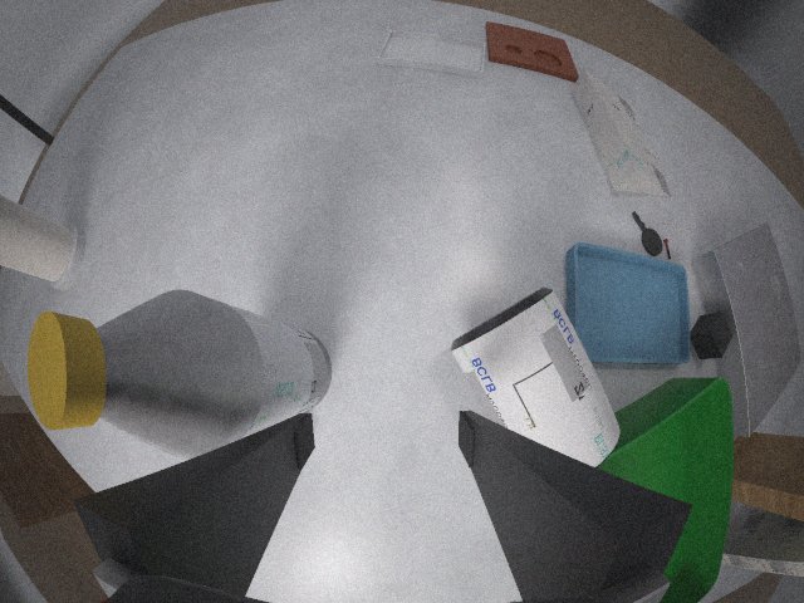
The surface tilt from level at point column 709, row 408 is 90°.
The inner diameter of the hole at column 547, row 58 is 37 millimeters.
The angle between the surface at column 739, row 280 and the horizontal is 1°.
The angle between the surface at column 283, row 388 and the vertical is 0°.
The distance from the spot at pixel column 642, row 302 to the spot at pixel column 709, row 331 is 81 millimeters.
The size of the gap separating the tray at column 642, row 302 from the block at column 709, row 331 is 14 millimeters.
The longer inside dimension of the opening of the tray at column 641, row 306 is 133 millimeters.
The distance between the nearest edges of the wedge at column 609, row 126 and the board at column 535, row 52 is 19 millimeters.
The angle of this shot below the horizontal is 79°.
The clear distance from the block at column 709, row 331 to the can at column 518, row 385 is 149 millimeters.
